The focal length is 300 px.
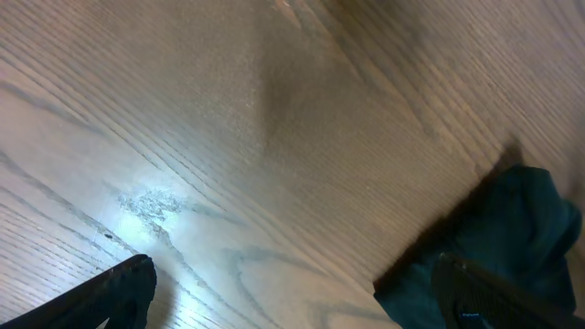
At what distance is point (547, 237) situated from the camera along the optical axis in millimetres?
316

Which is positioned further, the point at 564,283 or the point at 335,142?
the point at 564,283

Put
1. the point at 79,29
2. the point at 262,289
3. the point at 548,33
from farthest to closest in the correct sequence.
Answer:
the point at 548,33, the point at 262,289, the point at 79,29

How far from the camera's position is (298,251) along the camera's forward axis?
30.4 centimetres

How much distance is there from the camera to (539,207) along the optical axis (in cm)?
31.2

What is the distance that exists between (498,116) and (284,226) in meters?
0.27

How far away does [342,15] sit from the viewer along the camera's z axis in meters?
0.28

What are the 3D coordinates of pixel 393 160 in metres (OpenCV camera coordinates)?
(0.104, -0.005, 0.312)

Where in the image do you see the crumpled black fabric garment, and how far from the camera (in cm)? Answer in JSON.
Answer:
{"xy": [512, 228], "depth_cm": 31.2}

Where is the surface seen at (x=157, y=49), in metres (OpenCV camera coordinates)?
(-0.120, -0.101, 0.259)

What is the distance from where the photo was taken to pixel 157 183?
271 millimetres

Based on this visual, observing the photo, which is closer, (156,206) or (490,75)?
(156,206)

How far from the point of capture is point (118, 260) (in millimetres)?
272

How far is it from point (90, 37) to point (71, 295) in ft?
0.85

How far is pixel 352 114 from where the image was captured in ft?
0.98

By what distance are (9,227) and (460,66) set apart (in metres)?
0.46

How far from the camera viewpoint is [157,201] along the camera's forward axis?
10.75 inches

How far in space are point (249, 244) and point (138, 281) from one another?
0.695ft
